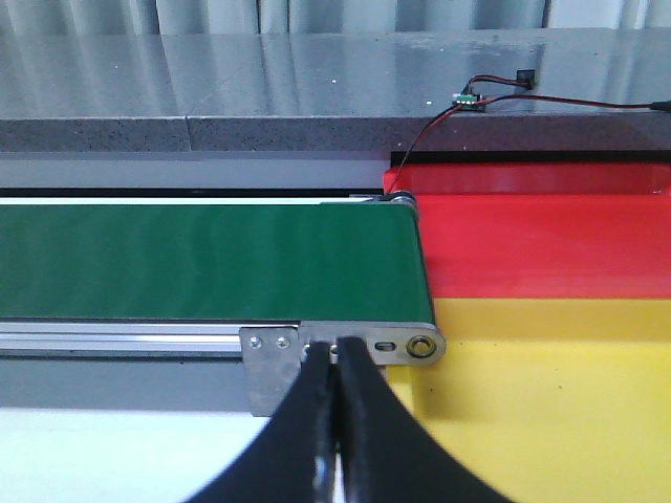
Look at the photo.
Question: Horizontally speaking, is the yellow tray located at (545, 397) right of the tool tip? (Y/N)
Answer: Y

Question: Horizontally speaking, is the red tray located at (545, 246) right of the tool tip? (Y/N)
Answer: Y

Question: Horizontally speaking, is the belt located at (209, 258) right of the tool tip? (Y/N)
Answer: N

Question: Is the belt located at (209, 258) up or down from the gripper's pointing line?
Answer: In the tool frame, the vertical direction toward the belt located at (209, 258) is down.

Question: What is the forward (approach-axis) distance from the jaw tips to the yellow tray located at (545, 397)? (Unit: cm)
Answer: The yellow tray located at (545, 397) is 16.2 centimeters ahead.

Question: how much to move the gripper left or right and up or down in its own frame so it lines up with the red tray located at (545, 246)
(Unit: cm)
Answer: To line the gripper up with the red tray located at (545, 246) in its own frame, it should move 19.2 centimeters right and 9.9 centimeters down.

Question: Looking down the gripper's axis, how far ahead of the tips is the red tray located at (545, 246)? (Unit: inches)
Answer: Around 13.2 inches forward.

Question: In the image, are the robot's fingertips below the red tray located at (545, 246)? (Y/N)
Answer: Y.

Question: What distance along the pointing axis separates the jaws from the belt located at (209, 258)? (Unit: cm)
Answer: Roughly 23.0 centimeters ahead of the tips.

